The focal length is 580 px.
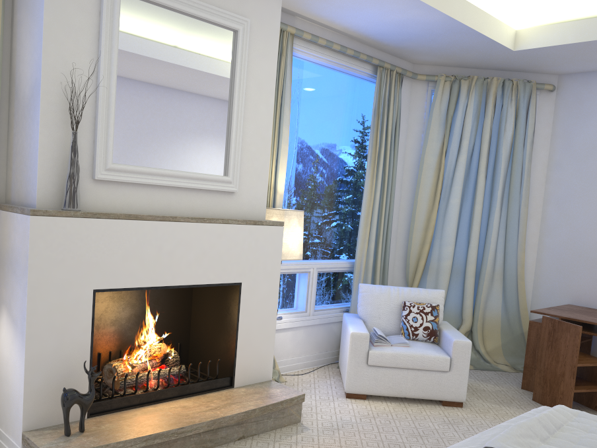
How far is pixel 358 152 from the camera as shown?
476cm

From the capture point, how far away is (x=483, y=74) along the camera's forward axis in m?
5.03

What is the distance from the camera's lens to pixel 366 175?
4630 mm

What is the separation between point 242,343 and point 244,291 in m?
0.30

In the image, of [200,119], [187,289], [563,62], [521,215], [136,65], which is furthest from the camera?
[521,215]

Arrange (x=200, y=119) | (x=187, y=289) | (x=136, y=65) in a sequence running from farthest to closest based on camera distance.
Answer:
(x=187, y=289) > (x=200, y=119) > (x=136, y=65)

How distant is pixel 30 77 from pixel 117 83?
370mm

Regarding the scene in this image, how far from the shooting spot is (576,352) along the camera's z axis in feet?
12.3

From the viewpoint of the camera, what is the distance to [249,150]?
3.37 m

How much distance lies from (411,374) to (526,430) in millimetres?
1938

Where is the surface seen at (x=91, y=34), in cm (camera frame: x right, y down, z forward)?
(-93, -85, 268)

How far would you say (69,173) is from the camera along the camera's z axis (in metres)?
2.57

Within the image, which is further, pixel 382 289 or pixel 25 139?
pixel 382 289

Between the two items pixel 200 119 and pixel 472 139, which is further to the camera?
pixel 472 139

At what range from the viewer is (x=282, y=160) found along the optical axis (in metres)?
3.95

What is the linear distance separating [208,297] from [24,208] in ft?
4.19

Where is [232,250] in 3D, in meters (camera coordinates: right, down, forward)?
(-0.36, 0.15, 3.21)

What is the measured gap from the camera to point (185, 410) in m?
2.88

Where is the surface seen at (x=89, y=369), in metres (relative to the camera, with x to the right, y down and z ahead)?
(-0.97, 0.67, 2.67)

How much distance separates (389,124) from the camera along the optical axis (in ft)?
15.6

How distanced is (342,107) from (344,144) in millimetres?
282

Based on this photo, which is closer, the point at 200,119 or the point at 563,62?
the point at 200,119

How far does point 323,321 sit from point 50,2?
287 cm
